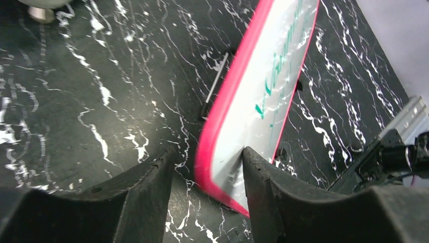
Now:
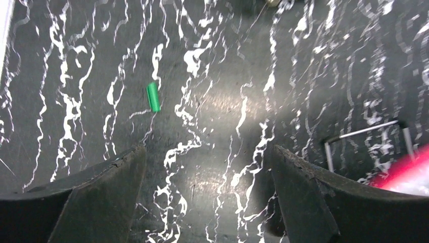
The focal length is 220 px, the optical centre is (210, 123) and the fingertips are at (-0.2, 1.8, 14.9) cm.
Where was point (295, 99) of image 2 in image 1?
[142, 93]
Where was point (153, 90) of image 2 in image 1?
out of view
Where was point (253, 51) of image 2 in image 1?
[64, 77]
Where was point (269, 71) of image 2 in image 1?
[97, 85]
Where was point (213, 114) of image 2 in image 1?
[70, 164]
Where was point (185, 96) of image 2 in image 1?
[19, 171]
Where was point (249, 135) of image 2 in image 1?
[124, 155]
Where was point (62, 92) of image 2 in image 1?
out of view
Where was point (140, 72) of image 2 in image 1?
out of view
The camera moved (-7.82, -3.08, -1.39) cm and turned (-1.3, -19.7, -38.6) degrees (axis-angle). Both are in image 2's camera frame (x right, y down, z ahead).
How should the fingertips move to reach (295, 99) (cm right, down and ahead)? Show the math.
Match in image 1: (142, 93)
Lens distortion: small
With the camera's turn undone = (142, 93) rotated by (1.3, 19.7, 38.6) degrees = (248, 78)
Disparity in x = 248 - 295 = -47 px
Pixels from centre = 248 - 210 = 38 px
Depth = (focal length × move right - pixels from centre × move ahead) / disparity = (220 × (-7.82) - 38 × (-1.39)) / (-47) = (-1720.4 - (-52.82)) / (-47) = -1667.58 / (-47) = 35.5 cm
Right of the camera = (x - centre x) × depth / focal length = (295 - 210) × 35.5 / 220 = 13.7 cm
Down from the camera = (y - centre y) × depth / focal length = (99 - 123) × 35.5 / 220 = -3.9 cm
From the fingertips = (right, down, depth) - fingertips = (13.7, -3.9, 35.5) - (-0.2, 1.8, 14.9) = (13.9, -5.7, 20.6) cm
Between the fingers? no
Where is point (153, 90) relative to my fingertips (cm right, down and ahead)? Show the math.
Match in image 1: out of view, so can't triangulate
Depth by eye ≈ 31.7 cm
Right of the camera ≈ -8.4 cm
Down from the camera ≈ -4.8 cm
From the fingertips = (right, down, depth) - fingertips = (-8.4, -4.8, 31.7) - (-0.2, 1.8, 14.9) = (-8.2, -6.6, 16.8) cm
Between the fingers? no
